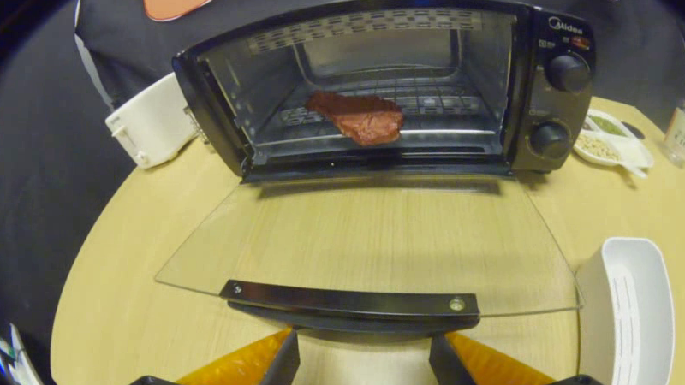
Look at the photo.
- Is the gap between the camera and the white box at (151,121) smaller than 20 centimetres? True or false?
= False.
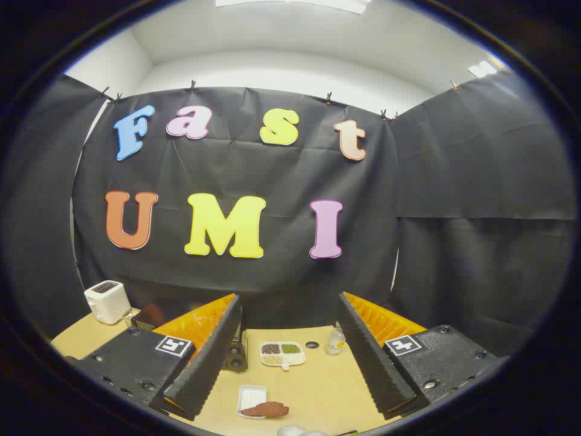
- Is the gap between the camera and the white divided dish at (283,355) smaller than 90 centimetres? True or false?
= True.
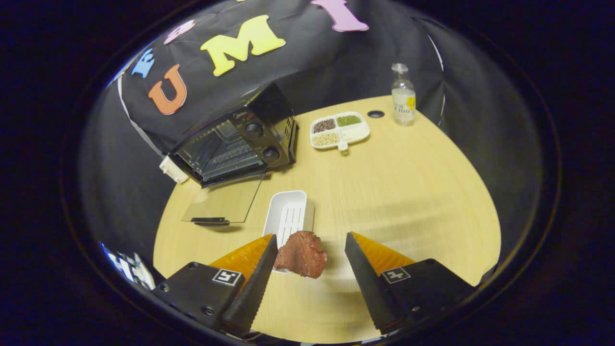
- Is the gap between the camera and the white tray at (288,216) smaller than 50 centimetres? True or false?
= True.
